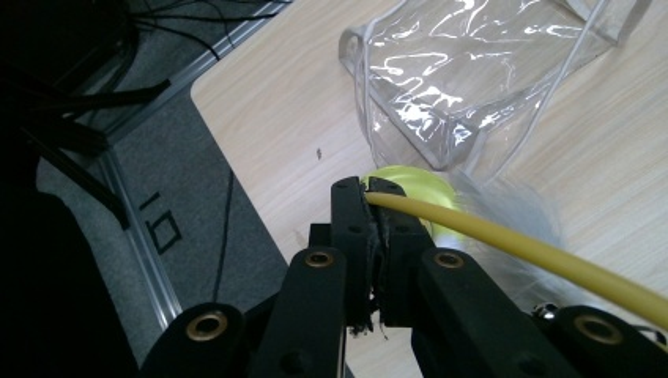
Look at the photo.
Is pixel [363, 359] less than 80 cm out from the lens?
Yes
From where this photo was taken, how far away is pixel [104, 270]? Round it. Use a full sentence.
Pixel [104, 270] lies at roughly 124 cm from the camera.
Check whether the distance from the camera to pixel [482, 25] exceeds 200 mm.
Yes
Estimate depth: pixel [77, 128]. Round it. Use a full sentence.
Pixel [77, 128] sits 125 cm from the camera.
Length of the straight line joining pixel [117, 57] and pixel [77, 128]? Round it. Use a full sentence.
The direct distance between pixel [117, 57] and pixel [77, 128] works out to 38 cm.
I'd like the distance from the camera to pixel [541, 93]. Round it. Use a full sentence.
Seen from the camera, pixel [541, 93] lies at a depth of 39 cm.
